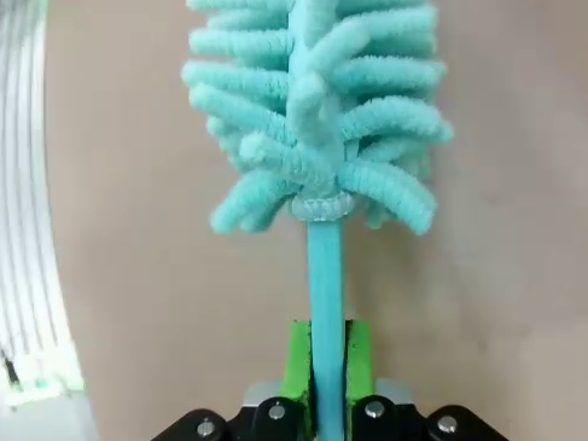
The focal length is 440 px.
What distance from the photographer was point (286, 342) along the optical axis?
246 millimetres

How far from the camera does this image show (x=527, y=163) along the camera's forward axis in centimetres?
22.5

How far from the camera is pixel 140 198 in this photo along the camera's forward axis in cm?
28.5

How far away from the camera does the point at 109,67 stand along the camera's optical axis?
12.36 inches

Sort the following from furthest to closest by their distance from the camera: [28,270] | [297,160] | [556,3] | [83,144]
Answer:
1. [28,270]
2. [83,144]
3. [556,3]
4. [297,160]

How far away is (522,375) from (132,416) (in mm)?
248

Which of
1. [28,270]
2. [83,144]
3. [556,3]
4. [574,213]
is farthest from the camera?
[28,270]

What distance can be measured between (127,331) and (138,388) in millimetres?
39

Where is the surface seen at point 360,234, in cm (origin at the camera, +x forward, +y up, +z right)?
(24.4, -0.8, 3.7)

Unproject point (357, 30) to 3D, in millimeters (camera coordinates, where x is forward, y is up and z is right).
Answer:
(97, 45, 15)

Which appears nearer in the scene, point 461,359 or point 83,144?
point 461,359

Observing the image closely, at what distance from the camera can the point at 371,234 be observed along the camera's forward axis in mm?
243

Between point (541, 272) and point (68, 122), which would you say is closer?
point (541, 272)

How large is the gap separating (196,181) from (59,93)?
167 millimetres

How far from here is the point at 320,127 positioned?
0.334 ft

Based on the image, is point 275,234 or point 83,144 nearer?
point 275,234

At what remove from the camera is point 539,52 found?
0.232m

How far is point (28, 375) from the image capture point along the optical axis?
435 millimetres

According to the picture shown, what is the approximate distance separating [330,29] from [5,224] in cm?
56.1

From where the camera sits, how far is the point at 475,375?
21.6 centimetres

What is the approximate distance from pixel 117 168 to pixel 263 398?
23.5 centimetres

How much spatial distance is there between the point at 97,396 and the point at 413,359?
0.217 metres

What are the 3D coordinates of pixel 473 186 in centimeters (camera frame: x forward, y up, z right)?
(23.2, 2.0, 10.1)
